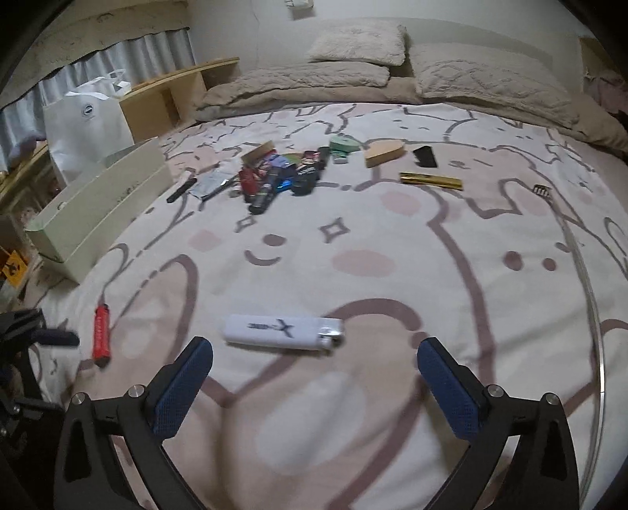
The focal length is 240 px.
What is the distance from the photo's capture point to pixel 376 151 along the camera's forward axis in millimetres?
310

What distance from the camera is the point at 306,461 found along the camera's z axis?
94 mm

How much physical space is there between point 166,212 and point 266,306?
296 millimetres

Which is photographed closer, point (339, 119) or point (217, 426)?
point (217, 426)

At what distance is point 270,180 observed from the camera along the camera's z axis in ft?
0.927

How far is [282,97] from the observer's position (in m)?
0.725

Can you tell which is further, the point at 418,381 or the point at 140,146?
the point at 140,146

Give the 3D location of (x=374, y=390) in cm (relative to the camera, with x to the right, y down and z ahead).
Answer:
(3.2, 6.5, 11.7)

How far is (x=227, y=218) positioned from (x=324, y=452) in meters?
0.256

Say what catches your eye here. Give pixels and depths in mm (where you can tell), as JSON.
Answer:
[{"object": "blanket", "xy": [353, 243], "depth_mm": 200}, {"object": "pale green open box", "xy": [98, 207]}, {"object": "white lighter", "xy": [283, 334], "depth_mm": 144}, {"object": "white bag", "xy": [84, 130]}, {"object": "small comb", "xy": [543, 192]}, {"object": "tan block", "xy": [384, 153], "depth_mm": 305}]

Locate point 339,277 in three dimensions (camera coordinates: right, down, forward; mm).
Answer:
(17, 5, 178)

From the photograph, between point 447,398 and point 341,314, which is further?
point 341,314

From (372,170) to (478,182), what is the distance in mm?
143

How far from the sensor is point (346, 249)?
0.646 feet

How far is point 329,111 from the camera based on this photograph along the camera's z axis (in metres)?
0.571

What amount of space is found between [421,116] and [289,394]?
0.619 metres

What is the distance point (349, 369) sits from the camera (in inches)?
5.05

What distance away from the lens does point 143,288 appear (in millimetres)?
208
